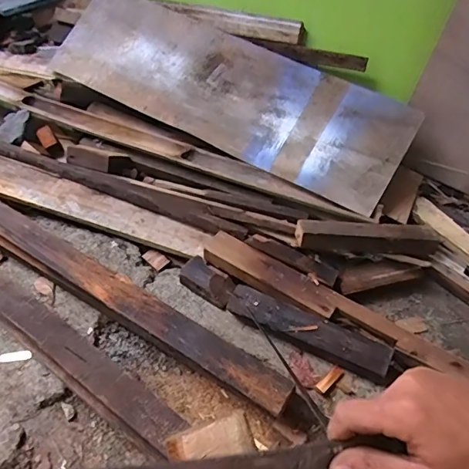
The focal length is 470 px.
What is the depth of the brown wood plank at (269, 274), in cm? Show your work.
Endpoints: (206, 242), (334, 311)
Physical size ≈ 29.0 cm
Size in the image = √((334 - 206)² + (311 - 242)²) = 145 px
Distance from the camera = focal length · physical size / size in the image = 470 · 29.0 / 145 = 94.0 cm
